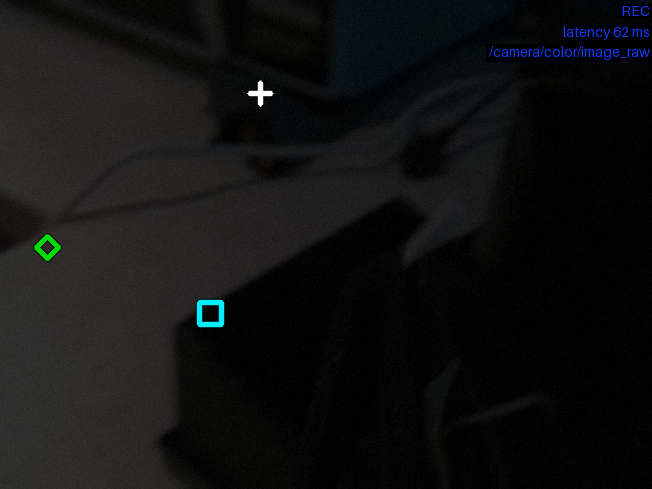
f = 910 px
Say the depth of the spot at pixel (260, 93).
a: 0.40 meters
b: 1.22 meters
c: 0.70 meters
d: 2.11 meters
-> c
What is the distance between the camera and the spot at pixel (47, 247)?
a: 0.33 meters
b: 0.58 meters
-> b
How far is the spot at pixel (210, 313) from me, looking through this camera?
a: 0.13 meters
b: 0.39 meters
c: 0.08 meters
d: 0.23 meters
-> b
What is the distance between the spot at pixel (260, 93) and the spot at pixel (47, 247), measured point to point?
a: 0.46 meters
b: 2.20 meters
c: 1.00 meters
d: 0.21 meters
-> d
